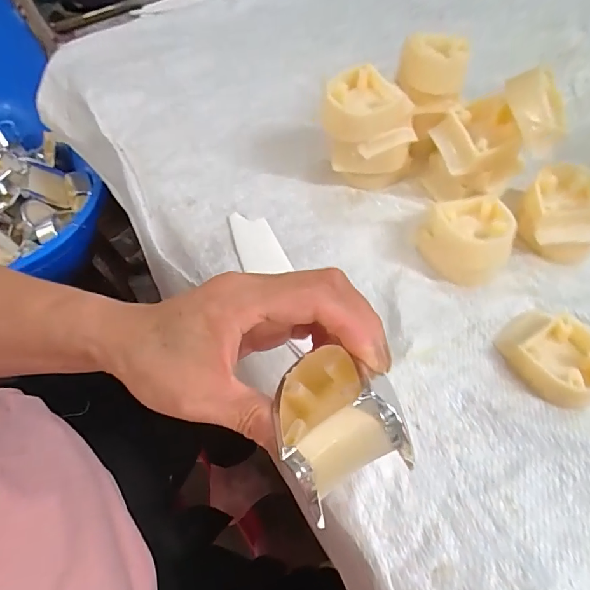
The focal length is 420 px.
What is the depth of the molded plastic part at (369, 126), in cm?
32.6
